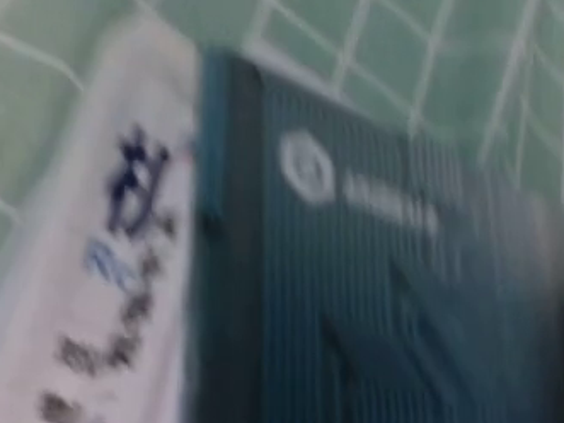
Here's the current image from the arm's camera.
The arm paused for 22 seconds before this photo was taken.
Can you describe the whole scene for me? The photo is blurry and shows a dark teal, flat-looking item with a pale logo and lettering on it. Beside it is a white surface with dark and blue handwritten-looking marks. Both are in front of a light green background crossed by pale lines.
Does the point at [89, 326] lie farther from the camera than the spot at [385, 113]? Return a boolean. False
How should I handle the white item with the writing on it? Hold it gently by a clear edge so you don't crease it or smudge the writing.
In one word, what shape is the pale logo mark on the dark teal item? Hexagon
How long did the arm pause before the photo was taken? The arm paused for 22 seconds.
